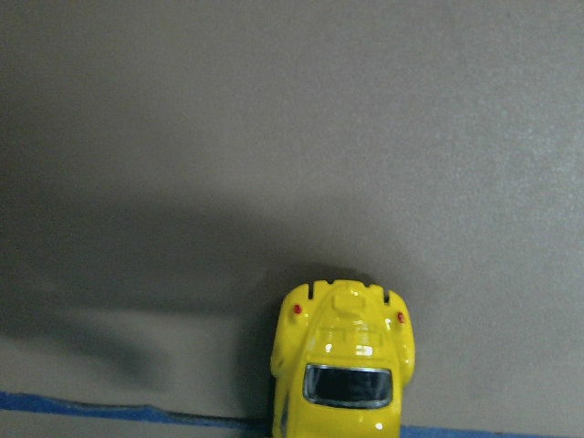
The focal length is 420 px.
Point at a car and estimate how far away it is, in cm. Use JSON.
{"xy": [343, 358], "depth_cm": 12.3}
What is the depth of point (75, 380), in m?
0.167
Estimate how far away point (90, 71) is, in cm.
12.3
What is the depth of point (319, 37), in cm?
11.9
